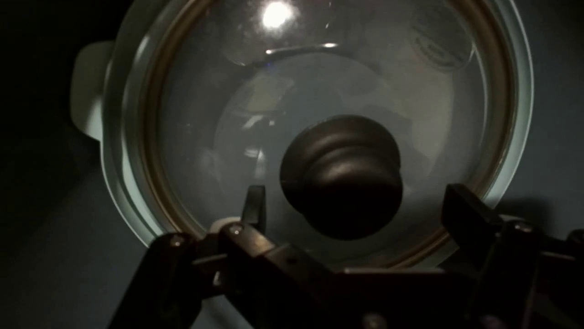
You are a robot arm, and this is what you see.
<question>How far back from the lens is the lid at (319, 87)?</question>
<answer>17.4 centimetres, roughly.</answer>
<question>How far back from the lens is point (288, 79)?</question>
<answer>17.1 centimetres, roughly.</answer>
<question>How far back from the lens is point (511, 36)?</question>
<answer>16.0 centimetres, roughly.</answer>
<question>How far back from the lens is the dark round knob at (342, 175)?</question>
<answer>14.8 centimetres, roughly.</answer>
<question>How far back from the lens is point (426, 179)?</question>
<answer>19.0 centimetres, roughly.</answer>
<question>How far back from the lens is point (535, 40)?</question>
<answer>16.6 centimetres, roughly.</answer>
